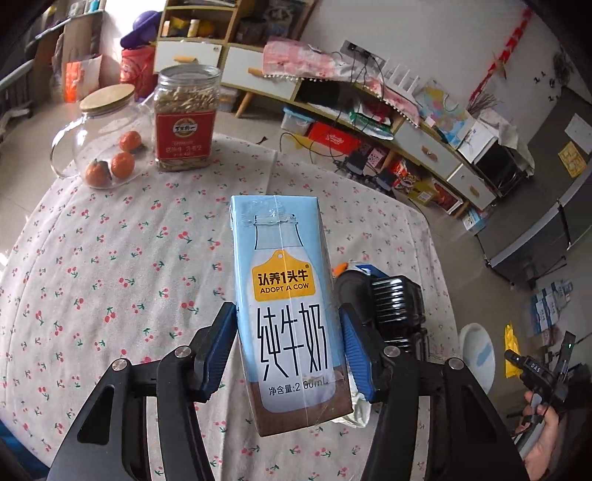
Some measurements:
### For a 3.1 centimetres opening, is the light blue milk carton at (288,321) narrow enough?
No.

### Which is closer to where the photo was taken from, the light blue milk carton at (288,321) or the nut jar at (188,89)?
The light blue milk carton.

